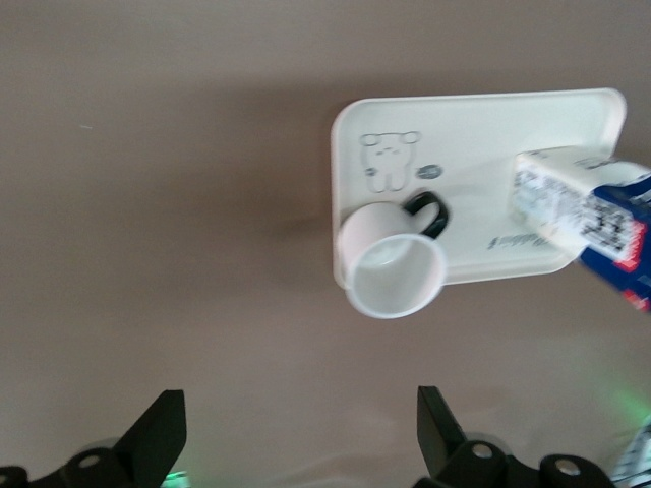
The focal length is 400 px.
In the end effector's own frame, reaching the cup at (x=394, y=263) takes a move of 8.6 cm to the right, 1.8 cm up and 29.9 cm forward.
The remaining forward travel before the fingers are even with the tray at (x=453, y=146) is 25.1 cm.
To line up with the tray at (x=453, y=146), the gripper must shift right.
